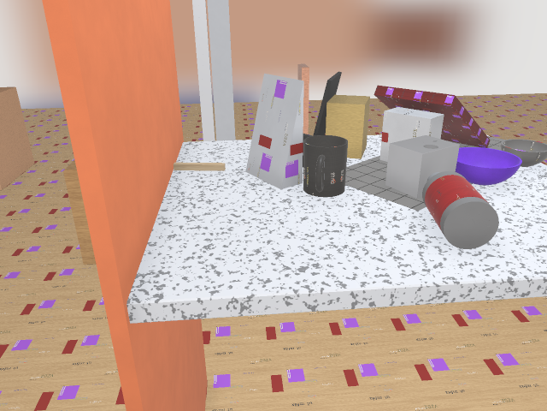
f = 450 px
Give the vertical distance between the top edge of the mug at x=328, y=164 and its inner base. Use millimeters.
84 mm

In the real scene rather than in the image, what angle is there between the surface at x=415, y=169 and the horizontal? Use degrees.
89°

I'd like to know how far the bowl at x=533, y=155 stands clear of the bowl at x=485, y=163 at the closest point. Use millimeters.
40 mm

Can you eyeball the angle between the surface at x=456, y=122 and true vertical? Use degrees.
60°

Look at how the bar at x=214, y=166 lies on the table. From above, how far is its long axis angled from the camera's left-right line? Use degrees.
4°

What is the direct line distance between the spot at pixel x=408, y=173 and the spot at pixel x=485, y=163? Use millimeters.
203 mm

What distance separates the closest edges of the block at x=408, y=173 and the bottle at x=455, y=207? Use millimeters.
13 mm

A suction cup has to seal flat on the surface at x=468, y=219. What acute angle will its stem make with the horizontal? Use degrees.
0°

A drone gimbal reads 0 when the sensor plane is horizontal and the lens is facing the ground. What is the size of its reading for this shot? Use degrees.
66°

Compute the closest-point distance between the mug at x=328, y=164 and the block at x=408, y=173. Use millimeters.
75 mm

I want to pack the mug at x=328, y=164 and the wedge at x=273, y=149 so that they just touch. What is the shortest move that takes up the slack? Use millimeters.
9 mm

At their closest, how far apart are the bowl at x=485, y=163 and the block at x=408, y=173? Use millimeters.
7 mm

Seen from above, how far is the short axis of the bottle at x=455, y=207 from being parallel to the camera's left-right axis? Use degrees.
3°

